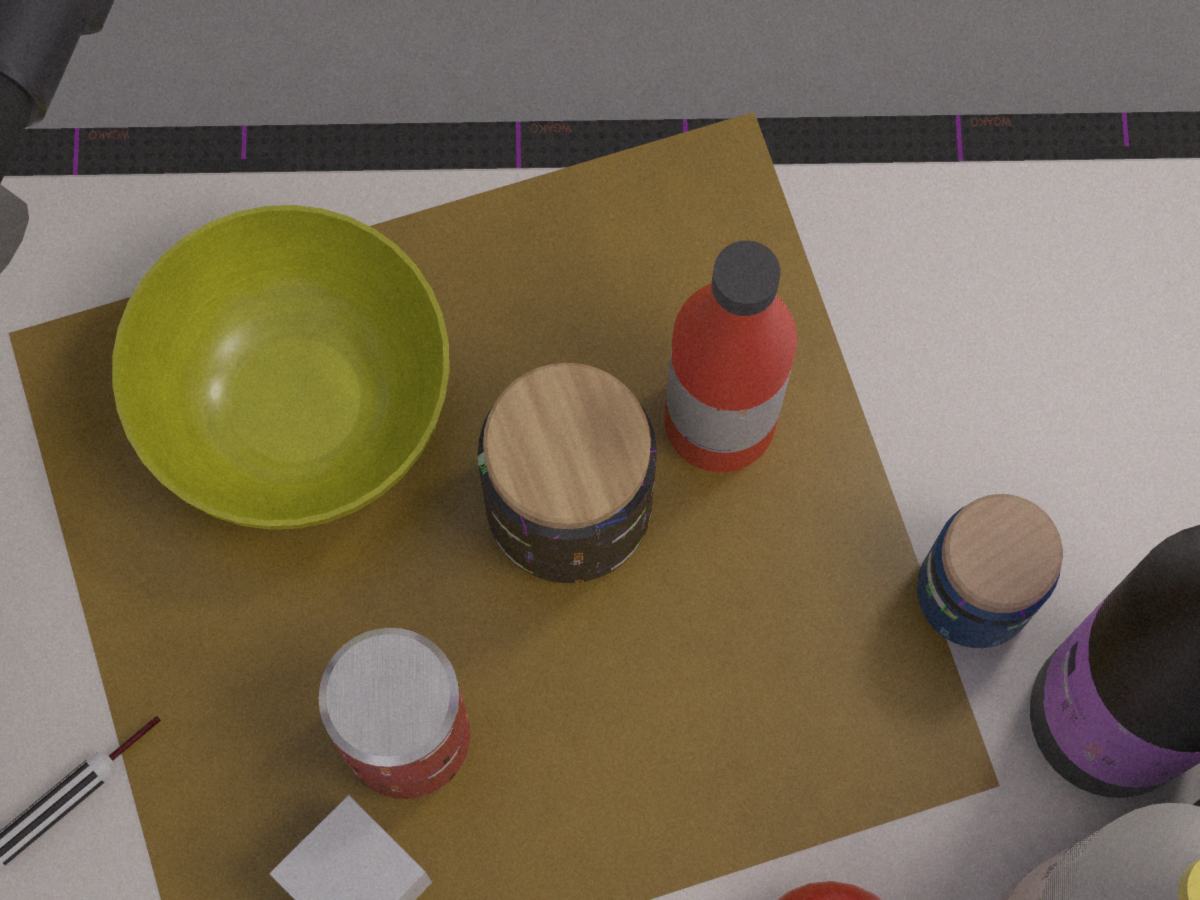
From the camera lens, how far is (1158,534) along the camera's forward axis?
4.245 ft

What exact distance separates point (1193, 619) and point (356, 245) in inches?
19.54

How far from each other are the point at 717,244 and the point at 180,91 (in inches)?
30.01

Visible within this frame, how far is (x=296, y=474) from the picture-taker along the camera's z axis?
1294 millimetres

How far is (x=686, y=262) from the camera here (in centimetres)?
133.4

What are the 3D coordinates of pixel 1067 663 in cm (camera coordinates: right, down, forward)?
(22.4, 10.2, 116.9)

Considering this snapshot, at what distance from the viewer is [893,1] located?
71.94 inches

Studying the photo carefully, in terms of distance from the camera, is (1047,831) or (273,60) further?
(273,60)

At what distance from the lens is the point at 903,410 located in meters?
1.312

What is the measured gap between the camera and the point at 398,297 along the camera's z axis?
1289 millimetres

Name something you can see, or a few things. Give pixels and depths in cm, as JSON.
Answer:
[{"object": "jar", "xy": [990, 570], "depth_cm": 119.0}, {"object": "block", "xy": [350, 862], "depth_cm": 119.2}]

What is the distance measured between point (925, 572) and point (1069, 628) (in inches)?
3.62

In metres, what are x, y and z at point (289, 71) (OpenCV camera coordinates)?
(-0.245, -0.299, 1.928)

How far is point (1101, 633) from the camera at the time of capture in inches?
42.97

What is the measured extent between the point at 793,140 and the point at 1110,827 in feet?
3.581

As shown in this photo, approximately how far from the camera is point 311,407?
130.6cm

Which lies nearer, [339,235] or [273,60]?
[339,235]
